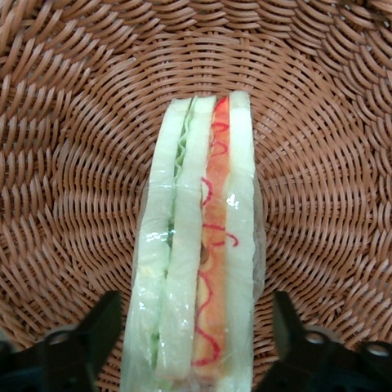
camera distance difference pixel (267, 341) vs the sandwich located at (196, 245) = 93 mm
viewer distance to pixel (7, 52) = 173 mm
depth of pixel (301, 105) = 191 mm
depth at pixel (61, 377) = 87 mm
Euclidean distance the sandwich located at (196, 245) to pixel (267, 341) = 136 mm
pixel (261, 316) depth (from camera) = 225 mm
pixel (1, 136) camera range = 193 mm
